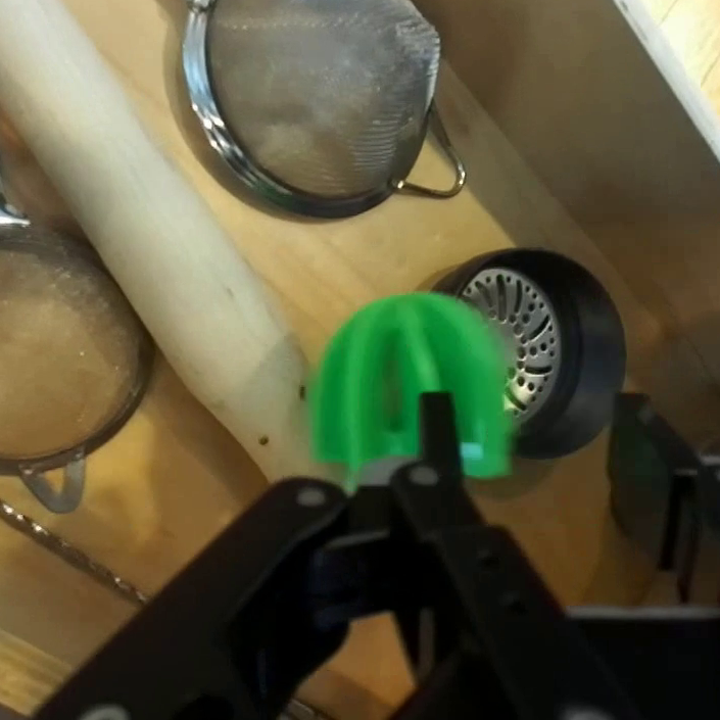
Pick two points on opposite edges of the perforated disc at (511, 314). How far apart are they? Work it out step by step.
Physical size ≈ 5.9 cm
Opposite edges: (493, 269), (547, 398)
Size in pixels = sqrt((547 - 493)^2 + (398 - 269)^2) = 140 px
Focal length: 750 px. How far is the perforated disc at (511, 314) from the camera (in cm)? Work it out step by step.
Depth = focal length * physical size / size in pixels = 750 * 5.9 / 140 = 31.6 cm
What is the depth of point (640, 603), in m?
0.37
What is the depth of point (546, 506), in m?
0.34
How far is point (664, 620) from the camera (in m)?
0.09
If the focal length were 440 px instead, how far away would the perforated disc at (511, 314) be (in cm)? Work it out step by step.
Depth = focal length * physical size / size in pixels = 440 * 5.9 / 140 = 18.5 cm
